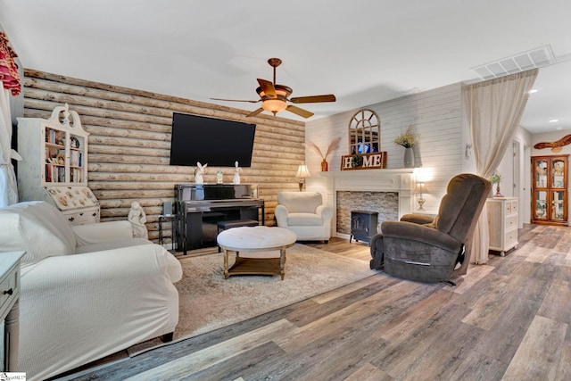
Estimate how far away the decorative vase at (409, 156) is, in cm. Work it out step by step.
Edges: (409, 147), (409, 168)
Actual span: about 33.1 cm
Span in pixels = 168 - 147 = 21 px
Focal length: about 270 px
Distance = focal length * actual span / span in pixels = 270 * 33.1 / 21 = 425.6 cm
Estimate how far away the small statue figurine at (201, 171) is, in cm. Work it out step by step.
Edges: (200, 163), (196, 184)
Actual span: about 38.0 cm
Span in pixels = sqrt((200 - 196)^2 + (184 - 163)^2) = 21 px
Distance = focal length * actual span / span in pixels = 270 * 38.0 / 21 = 488.6 cm
